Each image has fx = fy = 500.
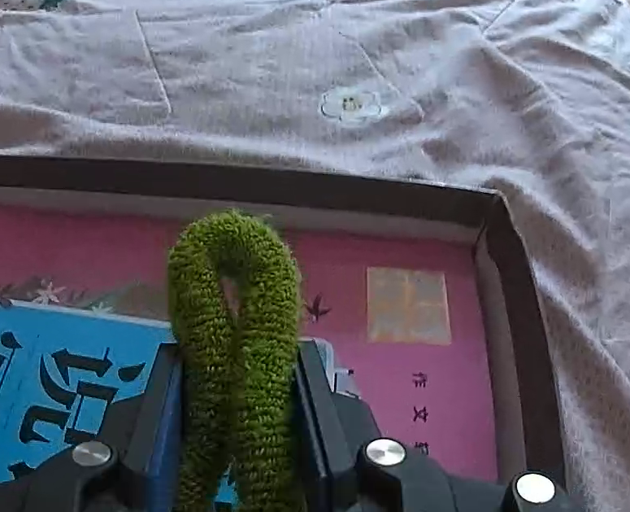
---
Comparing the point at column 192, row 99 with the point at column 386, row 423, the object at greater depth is the point at column 192, row 99.
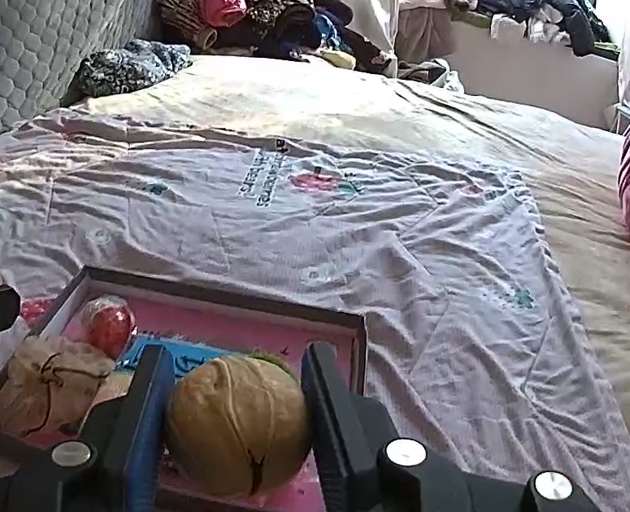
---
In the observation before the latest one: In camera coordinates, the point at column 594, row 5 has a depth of 424 millimeters.
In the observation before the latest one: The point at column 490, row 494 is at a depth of 72 millimeters.
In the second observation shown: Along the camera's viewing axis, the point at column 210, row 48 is 1709 millimeters out.
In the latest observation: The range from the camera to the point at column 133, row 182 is 708 millimeters.
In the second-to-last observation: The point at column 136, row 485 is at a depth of 67 millimeters.
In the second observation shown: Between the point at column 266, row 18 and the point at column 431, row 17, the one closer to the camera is the point at column 266, row 18.
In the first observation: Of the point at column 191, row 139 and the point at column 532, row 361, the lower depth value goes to the point at column 532, row 361.
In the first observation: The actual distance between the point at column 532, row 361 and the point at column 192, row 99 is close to 208 millimeters.
